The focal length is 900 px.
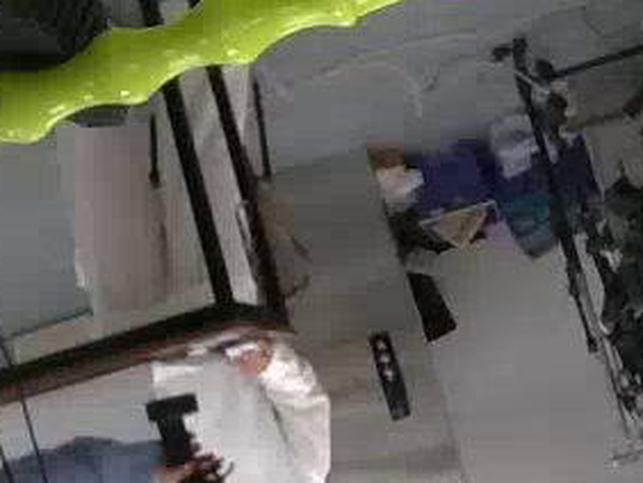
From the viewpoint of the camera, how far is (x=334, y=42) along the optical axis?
2948 millimetres

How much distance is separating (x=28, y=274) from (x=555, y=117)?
2.68 m

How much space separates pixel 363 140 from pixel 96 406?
2203mm

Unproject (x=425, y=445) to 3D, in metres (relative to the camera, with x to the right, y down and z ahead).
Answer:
(0.440, 0.872, 3.760)

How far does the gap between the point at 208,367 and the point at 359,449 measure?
1.91 metres

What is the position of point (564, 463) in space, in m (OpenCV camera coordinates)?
(1.303, 1.199, 4.631)

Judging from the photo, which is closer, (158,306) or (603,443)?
(158,306)

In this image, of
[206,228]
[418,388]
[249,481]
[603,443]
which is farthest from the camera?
[603,443]

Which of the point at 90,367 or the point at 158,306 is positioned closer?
the point at 90,367

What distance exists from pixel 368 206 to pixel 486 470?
69.82 inches

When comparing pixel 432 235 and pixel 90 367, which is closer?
pixel 90 367

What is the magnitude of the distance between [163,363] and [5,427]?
1.067ft

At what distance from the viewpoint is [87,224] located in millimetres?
2285

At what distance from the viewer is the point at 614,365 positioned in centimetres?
316.5

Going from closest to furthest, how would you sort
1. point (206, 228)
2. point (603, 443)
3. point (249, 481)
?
point (206, 228), point (249, 481), point (603, 443)

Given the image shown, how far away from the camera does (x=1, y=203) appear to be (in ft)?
11.79

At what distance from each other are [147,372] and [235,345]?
0.18 metres

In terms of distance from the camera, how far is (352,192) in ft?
12.91

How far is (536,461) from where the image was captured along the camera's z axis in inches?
184.18

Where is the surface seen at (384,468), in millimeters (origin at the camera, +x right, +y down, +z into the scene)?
(265, 969, 3770)

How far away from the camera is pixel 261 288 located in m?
1.97

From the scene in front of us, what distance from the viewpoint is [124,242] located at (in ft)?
7.43

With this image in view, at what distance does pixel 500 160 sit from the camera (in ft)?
13.56
